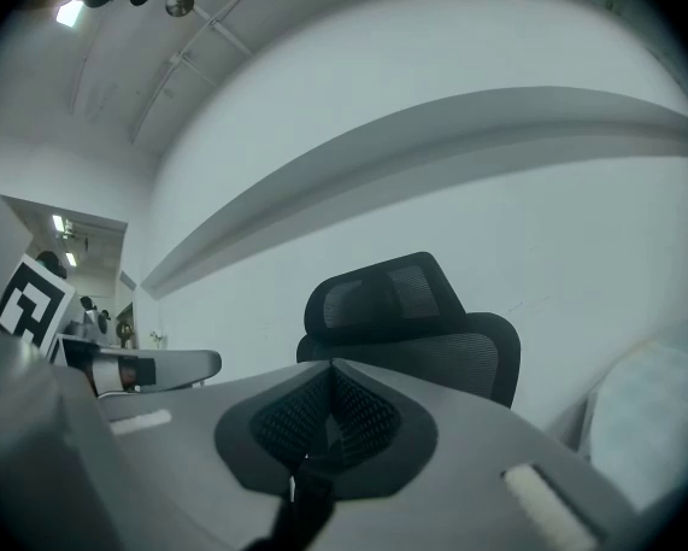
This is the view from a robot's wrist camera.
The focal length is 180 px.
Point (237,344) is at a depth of 67 cm.
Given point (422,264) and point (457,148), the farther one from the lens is point (457,148).
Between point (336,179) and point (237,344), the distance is 75 cm.
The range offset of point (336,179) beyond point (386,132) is 16 cm.
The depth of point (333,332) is 45 cm.
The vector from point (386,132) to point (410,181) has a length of 15 cm.
